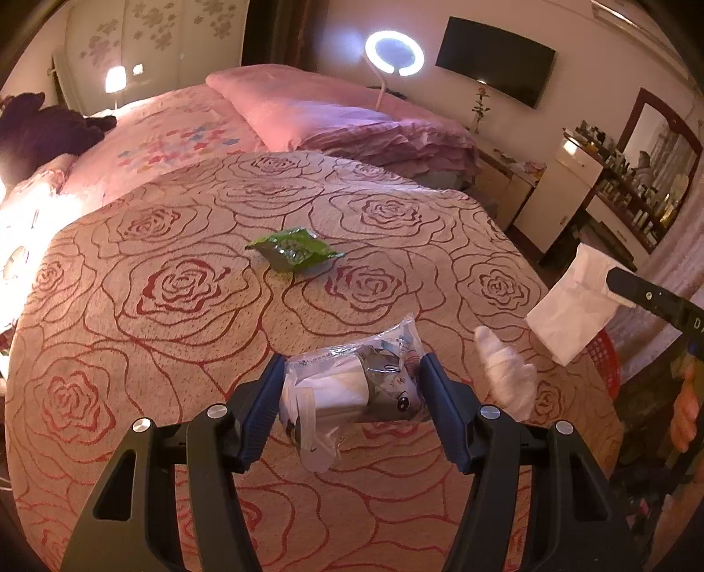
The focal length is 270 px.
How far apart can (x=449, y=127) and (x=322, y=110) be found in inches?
19.04

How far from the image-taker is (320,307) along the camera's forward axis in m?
0.199

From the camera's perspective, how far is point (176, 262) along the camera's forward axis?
7.60 inches

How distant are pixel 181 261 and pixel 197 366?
9.8 cm

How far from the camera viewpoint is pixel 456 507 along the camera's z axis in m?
0.122

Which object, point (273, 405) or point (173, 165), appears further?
point (173, 165)

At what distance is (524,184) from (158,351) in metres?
1.720

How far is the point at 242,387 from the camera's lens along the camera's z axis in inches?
3.38

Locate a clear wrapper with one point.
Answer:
(348, 387)

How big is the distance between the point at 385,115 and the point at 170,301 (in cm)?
81.0

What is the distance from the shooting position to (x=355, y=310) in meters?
0.203

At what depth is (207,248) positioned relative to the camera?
0.210m

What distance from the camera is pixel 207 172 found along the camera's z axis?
314 millimetres

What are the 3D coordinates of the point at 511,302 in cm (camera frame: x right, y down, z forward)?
(17.0, 1.0, 25.2)

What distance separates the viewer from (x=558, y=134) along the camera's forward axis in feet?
3.862

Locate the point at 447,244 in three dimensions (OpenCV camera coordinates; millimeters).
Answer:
(106, -53, 285)

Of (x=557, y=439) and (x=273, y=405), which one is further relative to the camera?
(x=273, y=405)

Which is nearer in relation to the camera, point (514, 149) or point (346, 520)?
point (346, 520)
